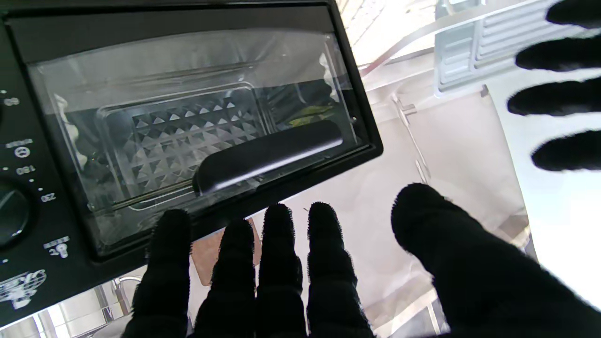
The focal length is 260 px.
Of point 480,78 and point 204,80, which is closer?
point 204,80

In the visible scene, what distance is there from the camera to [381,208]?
719 millimetres

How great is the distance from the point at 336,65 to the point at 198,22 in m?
0.137

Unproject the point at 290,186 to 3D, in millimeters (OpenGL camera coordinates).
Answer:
(1, -15, -222)

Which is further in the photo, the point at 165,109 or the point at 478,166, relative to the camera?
the point at 478,166

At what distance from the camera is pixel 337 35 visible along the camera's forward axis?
0.871 feet

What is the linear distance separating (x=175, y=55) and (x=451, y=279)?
21.7cm

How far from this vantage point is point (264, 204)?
0.210 m

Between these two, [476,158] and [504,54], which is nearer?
[504,54]

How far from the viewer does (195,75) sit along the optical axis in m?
0.204

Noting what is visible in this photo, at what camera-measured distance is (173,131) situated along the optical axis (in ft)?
0.639

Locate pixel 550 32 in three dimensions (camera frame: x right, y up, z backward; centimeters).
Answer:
(41.2, 21.4, -39.6)

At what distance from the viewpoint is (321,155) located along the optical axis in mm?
247

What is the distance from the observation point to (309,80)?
0.835 ft

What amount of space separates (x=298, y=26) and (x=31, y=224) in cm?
24.9

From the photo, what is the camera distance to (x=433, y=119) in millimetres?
817

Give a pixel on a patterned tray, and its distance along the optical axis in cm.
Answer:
[179,136], 19.7 cm
